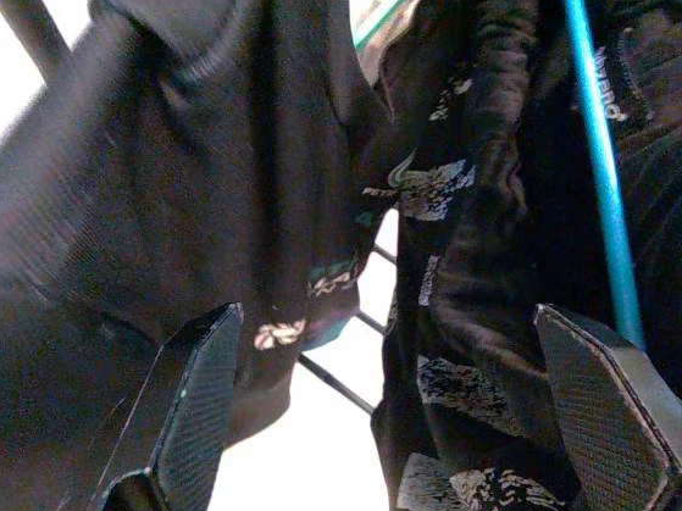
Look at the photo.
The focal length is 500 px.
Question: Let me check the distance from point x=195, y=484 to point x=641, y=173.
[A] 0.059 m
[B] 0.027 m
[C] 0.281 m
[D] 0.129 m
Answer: [D]

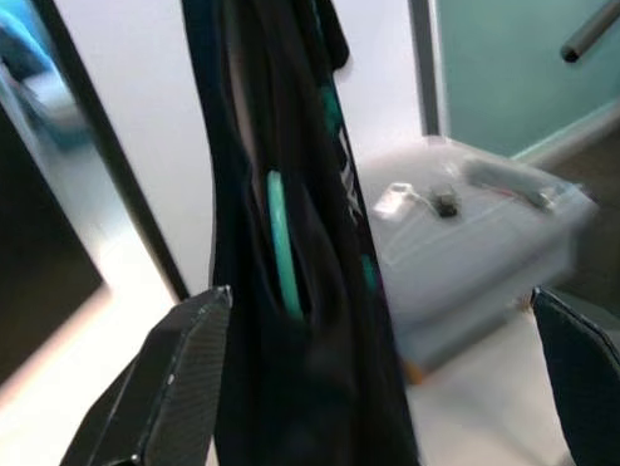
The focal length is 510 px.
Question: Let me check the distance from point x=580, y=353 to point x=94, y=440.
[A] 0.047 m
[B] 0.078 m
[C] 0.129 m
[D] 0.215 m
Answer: [B]

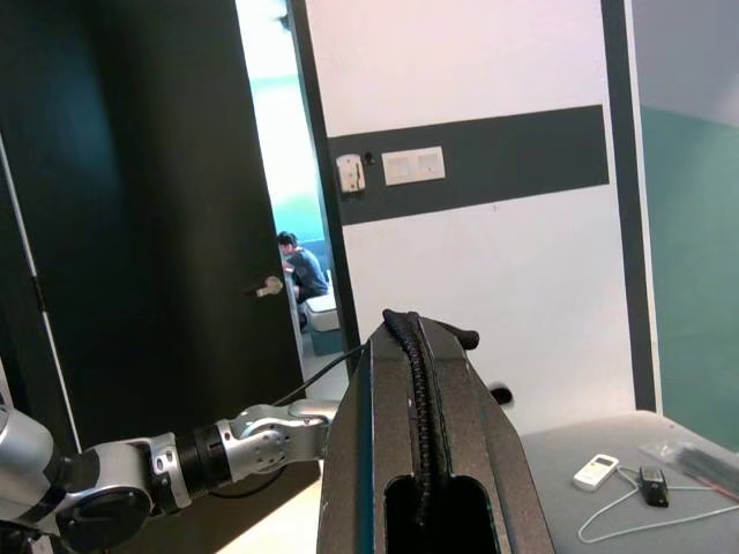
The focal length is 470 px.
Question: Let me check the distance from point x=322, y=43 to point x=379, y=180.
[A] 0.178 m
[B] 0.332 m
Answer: [B]

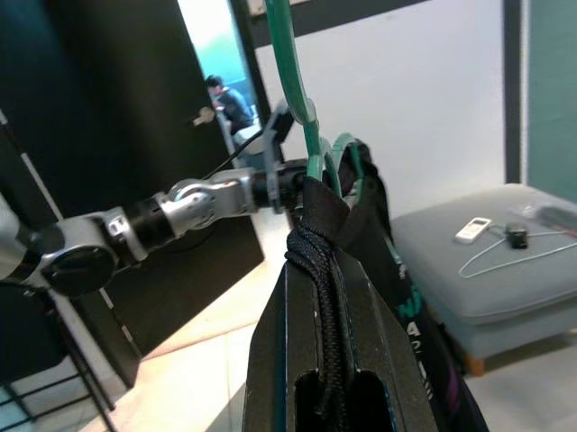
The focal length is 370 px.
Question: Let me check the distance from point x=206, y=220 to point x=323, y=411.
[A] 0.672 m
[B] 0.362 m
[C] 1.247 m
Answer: [B]

